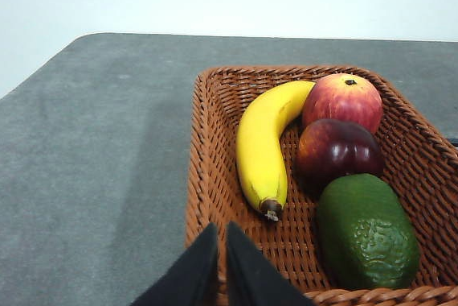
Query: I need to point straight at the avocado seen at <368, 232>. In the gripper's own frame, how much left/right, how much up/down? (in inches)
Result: Right: 3.2 inches; down: 1.9 inches
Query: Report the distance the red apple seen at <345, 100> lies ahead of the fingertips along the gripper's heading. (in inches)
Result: 8.0 inches
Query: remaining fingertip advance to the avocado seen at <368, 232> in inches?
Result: 2.8 inches
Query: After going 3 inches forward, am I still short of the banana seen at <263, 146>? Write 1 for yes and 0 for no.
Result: 1
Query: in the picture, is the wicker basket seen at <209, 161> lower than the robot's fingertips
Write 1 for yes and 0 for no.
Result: 0
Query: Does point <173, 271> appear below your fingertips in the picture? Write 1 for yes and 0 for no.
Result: 1
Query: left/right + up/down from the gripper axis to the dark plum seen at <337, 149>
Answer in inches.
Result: Right: 3.3 inches; down: 1.0 inches
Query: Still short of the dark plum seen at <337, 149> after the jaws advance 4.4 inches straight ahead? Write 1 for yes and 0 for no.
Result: 1
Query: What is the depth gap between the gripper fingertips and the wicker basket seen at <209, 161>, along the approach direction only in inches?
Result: 5.1 inches
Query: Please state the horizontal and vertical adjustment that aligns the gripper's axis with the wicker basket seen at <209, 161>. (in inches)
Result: Left: 0.4 inches; down: 1.1 inches
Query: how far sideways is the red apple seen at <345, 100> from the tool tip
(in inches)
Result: Right: 4.1 inches
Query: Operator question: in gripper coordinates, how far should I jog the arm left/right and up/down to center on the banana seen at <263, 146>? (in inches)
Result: Right: 1.3 inches; down: 1.2 inches
